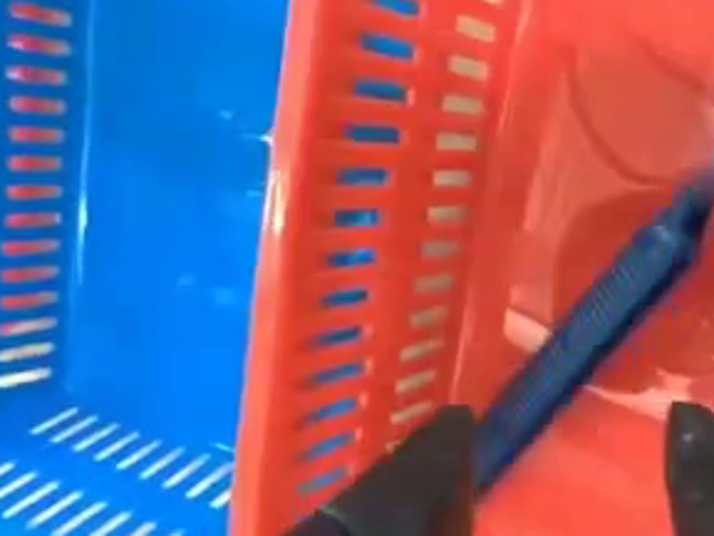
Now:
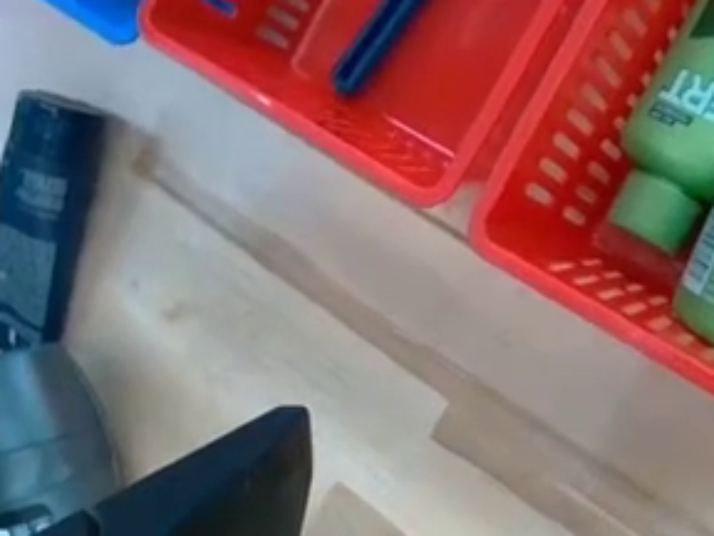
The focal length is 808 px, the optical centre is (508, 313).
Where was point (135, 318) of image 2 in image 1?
out of view
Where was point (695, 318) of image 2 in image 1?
out of view
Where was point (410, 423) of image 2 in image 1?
out of view
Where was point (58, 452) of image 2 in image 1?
out of view
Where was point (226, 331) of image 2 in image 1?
out of view
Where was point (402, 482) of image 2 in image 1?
out of view
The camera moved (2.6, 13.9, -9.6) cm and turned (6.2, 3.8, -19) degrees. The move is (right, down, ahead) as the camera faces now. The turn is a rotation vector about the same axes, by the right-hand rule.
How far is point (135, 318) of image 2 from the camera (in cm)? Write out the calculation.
In image 1: out of view, so can't triangulate
Depth by eye ≈ 29.6 cm
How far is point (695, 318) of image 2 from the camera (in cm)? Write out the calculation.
In image 1: out of view, so can't triangulate
Depth by eye ≈ 19.4 cm
